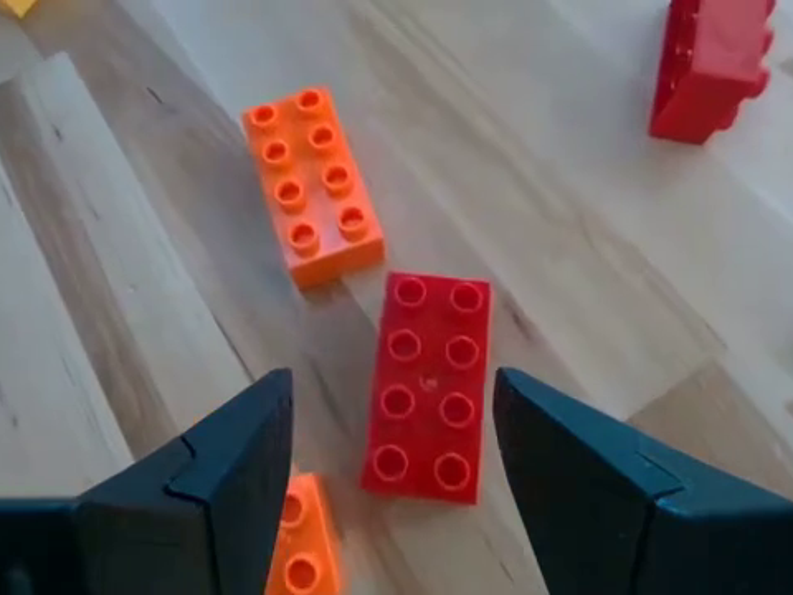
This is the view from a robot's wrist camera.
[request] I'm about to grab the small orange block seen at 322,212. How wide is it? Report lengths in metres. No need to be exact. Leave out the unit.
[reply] 0.03
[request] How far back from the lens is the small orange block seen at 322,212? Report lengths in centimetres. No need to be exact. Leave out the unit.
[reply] 17
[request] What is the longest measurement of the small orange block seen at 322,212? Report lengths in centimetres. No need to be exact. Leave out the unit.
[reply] 7
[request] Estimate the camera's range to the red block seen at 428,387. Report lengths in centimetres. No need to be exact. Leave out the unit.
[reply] 15
